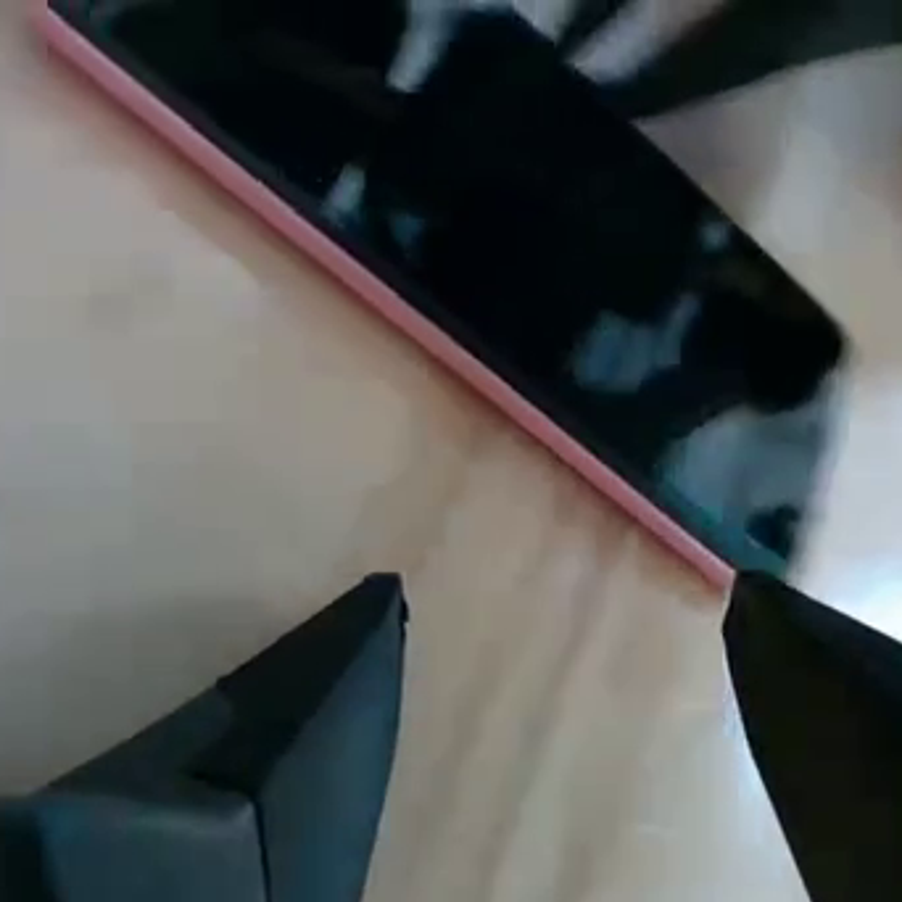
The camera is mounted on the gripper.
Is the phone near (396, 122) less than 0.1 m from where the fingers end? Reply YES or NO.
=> YES
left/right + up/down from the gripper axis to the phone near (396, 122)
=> 0.027 m to the left; 0.060 m up
